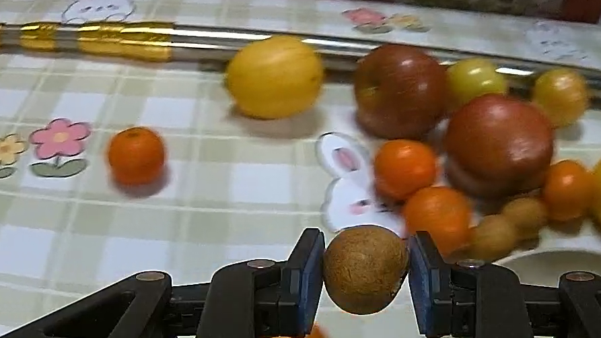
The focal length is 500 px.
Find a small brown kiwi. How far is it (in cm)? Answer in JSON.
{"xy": [365, 270], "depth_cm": 13.4}
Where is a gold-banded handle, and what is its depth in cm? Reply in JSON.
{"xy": [118, 39], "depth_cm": 34.8}
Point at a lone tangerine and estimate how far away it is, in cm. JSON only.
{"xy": [136, 155], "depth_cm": 25.5}
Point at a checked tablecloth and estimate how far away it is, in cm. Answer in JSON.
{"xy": [3, 240], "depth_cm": 21.4}
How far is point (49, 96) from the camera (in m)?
0.309
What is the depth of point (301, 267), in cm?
11.5
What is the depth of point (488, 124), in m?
0.285
